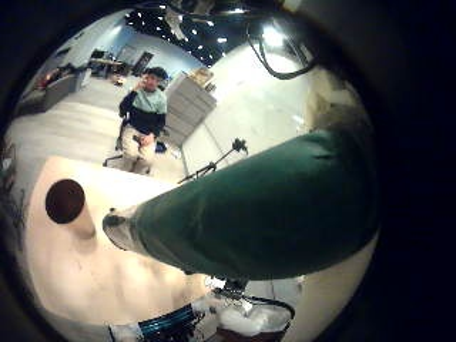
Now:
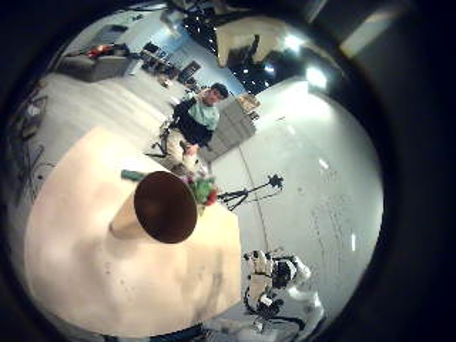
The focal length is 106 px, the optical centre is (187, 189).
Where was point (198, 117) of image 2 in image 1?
[146, 106]
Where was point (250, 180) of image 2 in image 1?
[219, 151]
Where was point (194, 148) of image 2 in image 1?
[149, 138]
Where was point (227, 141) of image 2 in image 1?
[191, 120]
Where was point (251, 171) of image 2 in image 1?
[219, 142]
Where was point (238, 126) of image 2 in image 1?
[197, 102]
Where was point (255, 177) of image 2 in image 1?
[224, 147]
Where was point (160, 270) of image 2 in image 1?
[122, 258]
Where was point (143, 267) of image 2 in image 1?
[106, 257]
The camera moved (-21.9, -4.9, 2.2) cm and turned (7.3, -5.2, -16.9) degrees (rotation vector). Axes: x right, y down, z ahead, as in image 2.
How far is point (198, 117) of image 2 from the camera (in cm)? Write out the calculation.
Same point in image 1: (146, 106)
Lens distortion: too large to triangulate
Depth ≈ 97.9 cm
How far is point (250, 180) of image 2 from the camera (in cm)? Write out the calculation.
Same point in image 1: (219, 151)
Lens distortion: too large to triangulate
Depth ≈ 156.4 cm
